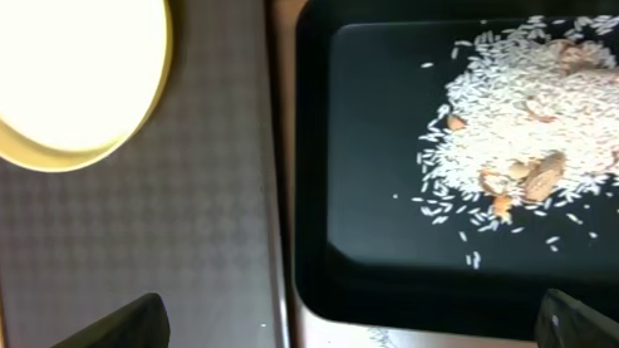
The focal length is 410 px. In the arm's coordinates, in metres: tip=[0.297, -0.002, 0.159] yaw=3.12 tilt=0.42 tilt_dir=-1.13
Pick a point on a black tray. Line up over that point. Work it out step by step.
Black tray: at (382, 273)
Spot straight below the gripper: (397, 219)
Gap right in the picture ≈ -0.009 m
Gap up in the picture ≈ -0.035 m
Picture right, in the arm's axes = (cos(yaw), sin(yaw)) = (cos(3.12), sin(3.12)) = (-1.000, 0.022)
Picture up, in the arm's axes = (-sin(yaw), cos(yaw)) = (-0.022, -1.000)
Move = gap right × picture right + gap up × picture up = -0.009 × (-1.000, 0.022) + (-0.035) × (-0.022, -1.000) = (0.010, 0.035) m
Goal = tip + move = (0.297, -0.002) + (0.010, 0.035) = (0.307, 0.033) m
Length of the move = √(0.010² + 0.035²) = 0.036 m
Lined up before the move (within 0.02 m)? 0.036 ≥ 0.02, so no
